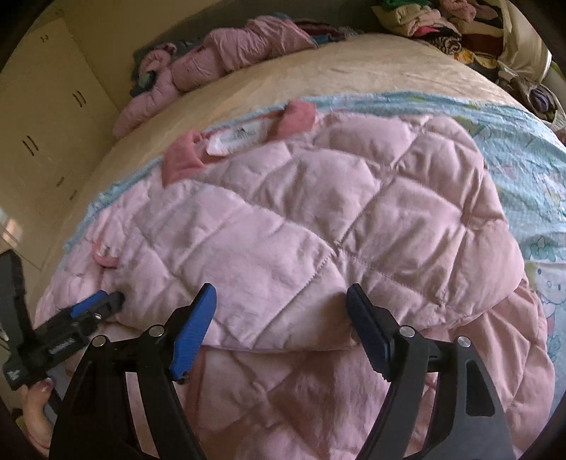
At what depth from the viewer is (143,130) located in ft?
2.87

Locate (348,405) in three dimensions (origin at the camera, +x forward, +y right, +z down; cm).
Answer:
(8.3, 3.5, 9.0)

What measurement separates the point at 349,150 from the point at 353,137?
0.02 m

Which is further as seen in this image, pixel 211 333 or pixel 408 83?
pixel 408 83

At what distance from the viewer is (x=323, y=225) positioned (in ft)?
0.44

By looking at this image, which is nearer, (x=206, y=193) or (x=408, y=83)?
(x=206, y=193)

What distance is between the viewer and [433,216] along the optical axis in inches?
4.34

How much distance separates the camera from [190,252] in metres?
0.15

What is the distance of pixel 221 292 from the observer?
125mm

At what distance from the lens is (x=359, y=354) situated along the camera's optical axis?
0.10m

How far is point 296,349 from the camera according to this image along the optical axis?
0.345ft

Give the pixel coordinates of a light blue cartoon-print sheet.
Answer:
[524,148]

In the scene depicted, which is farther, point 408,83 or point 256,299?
point 408,83

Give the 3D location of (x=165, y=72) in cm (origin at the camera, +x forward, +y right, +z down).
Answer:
(92.0, -71.2, -98.1)

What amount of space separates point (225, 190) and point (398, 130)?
0.16m

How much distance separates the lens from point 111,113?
5.615 ft

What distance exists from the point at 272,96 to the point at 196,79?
2.794ft

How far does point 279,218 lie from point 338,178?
0.163ft
